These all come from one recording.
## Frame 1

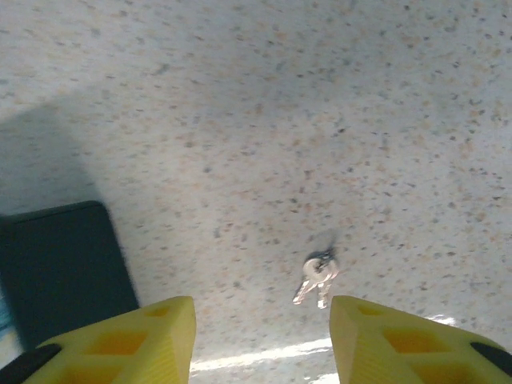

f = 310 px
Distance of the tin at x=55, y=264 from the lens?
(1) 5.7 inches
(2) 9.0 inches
(1)
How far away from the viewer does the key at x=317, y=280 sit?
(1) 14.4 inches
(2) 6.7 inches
(2)
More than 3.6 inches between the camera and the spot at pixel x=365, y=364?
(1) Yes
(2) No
(2)
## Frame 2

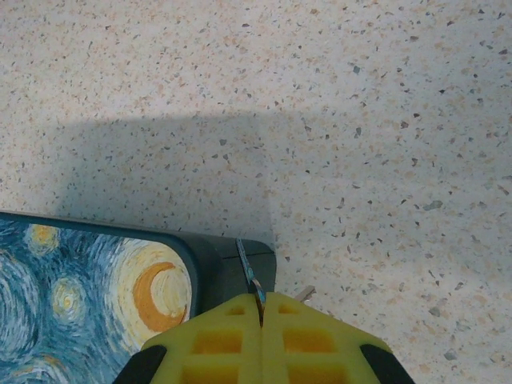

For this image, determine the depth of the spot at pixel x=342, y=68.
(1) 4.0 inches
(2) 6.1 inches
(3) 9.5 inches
(2)
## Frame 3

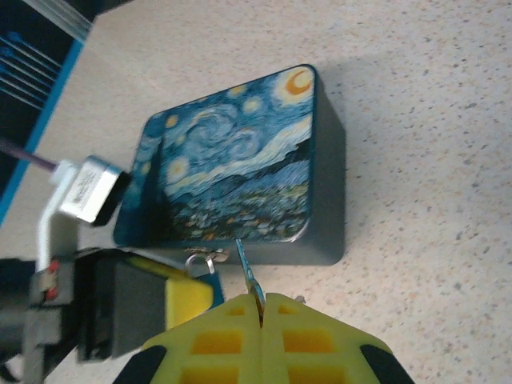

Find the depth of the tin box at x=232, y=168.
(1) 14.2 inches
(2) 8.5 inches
(2)
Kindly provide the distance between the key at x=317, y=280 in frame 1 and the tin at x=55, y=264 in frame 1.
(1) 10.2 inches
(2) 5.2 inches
(2)
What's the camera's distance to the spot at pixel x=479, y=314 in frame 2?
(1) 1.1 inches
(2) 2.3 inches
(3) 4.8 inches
(3)
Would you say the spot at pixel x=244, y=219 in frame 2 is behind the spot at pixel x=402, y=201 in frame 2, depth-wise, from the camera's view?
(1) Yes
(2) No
(1)
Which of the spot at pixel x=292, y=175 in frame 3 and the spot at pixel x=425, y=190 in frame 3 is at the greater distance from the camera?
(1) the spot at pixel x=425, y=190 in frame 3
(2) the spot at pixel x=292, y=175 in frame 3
(1)
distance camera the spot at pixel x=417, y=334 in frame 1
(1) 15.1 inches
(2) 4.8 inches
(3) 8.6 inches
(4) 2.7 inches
(4)
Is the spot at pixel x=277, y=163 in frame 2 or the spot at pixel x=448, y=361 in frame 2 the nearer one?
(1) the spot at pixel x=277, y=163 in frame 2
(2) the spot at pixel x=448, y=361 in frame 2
(2)
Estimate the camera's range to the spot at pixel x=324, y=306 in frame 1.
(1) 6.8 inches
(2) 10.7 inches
(1)
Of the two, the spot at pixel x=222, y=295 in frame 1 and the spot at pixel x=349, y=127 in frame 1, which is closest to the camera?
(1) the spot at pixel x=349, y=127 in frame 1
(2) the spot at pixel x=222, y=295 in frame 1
(1)
